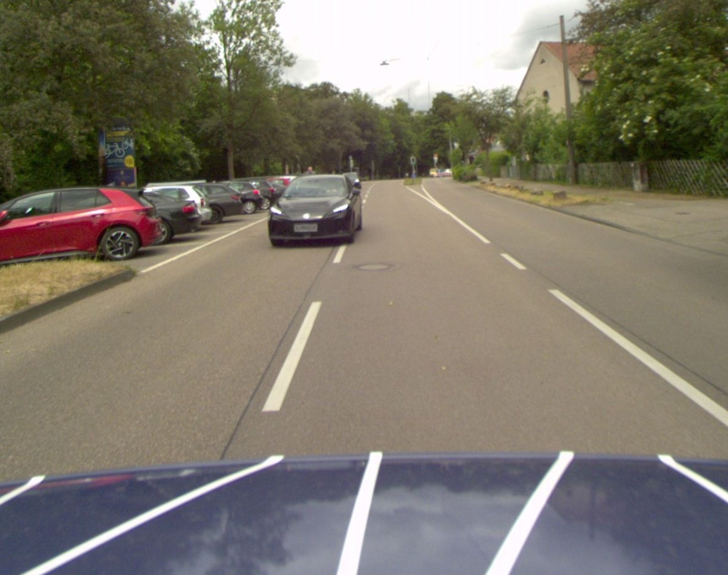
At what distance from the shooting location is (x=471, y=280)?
851cm

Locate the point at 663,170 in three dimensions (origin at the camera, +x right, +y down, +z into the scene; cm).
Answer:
(1089, -422, 1978)

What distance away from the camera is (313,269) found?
32.3 feet

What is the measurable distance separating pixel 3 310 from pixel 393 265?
5607mm

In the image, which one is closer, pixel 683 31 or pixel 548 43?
pixel 683 31

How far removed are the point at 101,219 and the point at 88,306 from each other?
383 centimetres

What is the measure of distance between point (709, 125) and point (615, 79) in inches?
170

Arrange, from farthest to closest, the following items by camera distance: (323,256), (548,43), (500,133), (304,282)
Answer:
(548,43) > (500,133) > (323,256) > (304,282)

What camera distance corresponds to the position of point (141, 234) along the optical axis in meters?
11.3

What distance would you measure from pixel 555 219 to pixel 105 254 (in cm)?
1218

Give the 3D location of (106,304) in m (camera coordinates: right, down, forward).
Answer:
(-3.48, 0.19, 7.93)

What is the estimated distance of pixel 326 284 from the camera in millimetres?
8531

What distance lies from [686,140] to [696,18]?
458 centimetres

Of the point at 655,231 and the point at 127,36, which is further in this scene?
the point at 127,36

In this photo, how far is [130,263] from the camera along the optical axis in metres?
11.2

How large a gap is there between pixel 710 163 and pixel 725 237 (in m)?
8.04

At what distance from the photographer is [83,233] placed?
10.9 m

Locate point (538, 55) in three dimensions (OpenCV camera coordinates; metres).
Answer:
(20.16, -26.51, 60.84)

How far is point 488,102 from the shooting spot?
35461 millimetres

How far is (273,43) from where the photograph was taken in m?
33.1

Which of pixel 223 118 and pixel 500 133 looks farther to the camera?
pixel 223 118

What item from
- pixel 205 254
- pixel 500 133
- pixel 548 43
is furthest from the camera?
pixel 548 43

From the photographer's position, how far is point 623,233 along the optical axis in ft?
41.7
